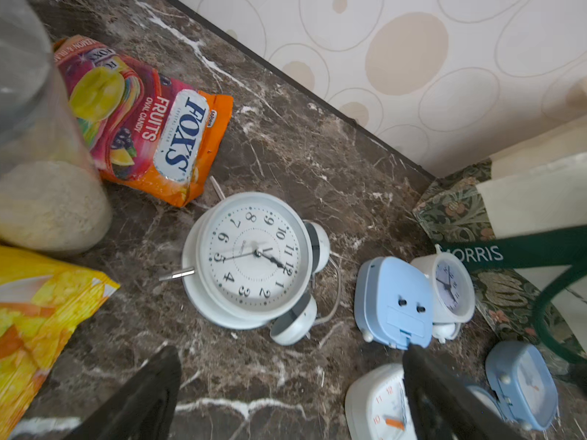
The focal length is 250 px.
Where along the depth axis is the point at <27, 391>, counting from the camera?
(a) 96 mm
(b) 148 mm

b

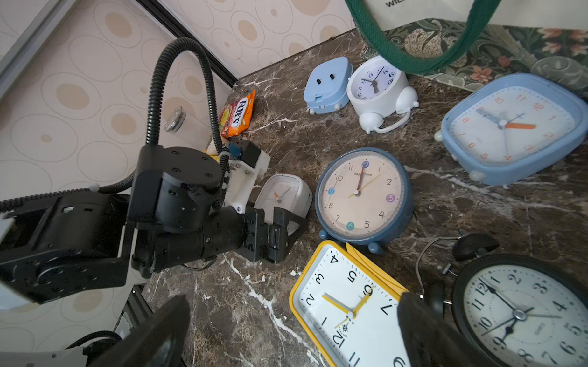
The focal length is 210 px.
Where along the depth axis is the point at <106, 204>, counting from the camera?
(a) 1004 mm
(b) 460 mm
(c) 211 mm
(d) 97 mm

c

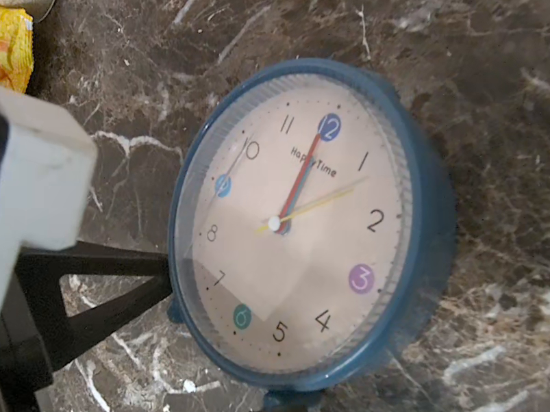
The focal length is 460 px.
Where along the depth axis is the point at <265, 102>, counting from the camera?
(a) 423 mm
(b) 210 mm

b

